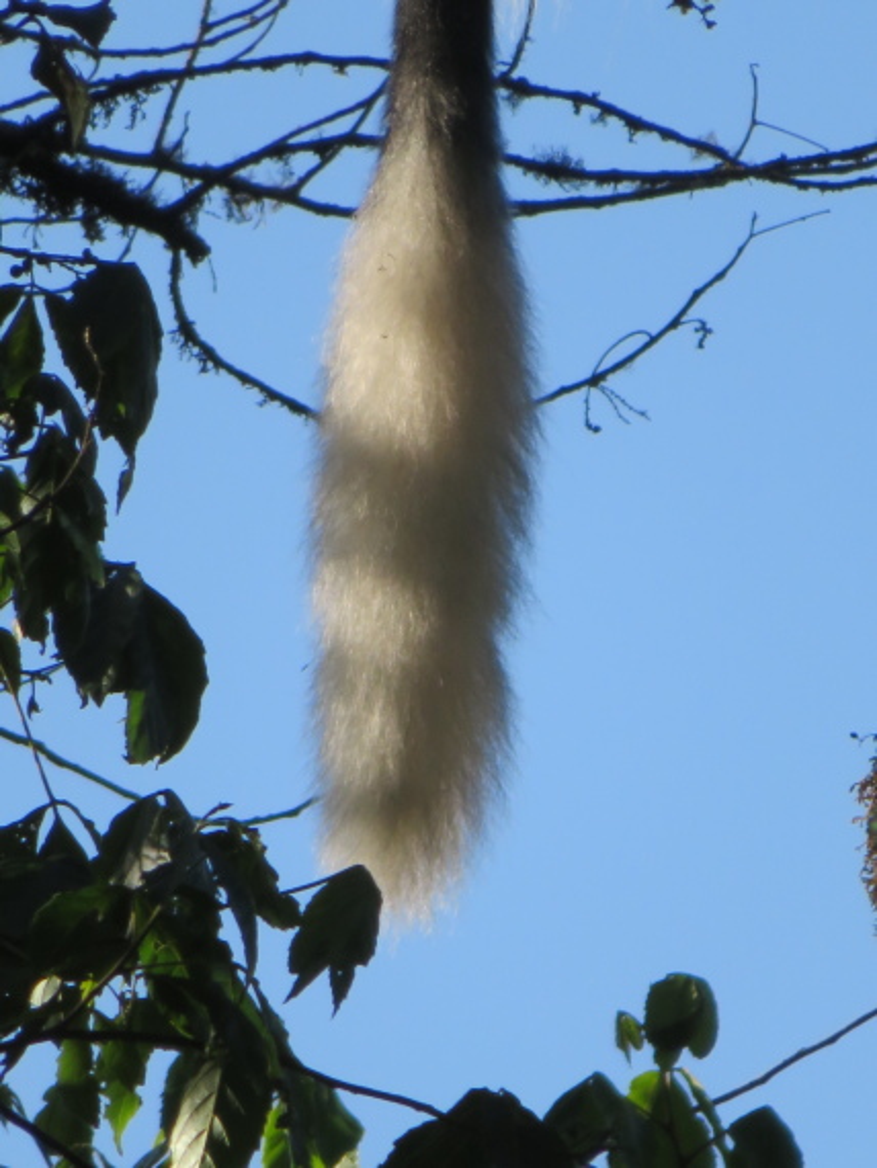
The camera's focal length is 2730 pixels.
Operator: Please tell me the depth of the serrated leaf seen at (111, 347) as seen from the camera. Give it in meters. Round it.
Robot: roughly 1.7 m
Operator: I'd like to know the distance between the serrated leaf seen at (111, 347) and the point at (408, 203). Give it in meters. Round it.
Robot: roughly 0.8 m
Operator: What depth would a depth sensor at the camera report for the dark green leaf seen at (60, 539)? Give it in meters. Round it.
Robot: roughly 1.7 m
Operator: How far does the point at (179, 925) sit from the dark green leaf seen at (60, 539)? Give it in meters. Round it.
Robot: roughly 0.3 m
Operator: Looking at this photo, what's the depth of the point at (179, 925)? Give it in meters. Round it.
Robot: roughly 1.6 m
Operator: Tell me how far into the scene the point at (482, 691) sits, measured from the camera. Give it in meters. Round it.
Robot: roughly 2.1 m
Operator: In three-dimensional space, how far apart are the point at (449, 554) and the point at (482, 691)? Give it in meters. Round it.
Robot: roughly 0.1 m
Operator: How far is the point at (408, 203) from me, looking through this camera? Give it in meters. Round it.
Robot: roughly 2.4 m
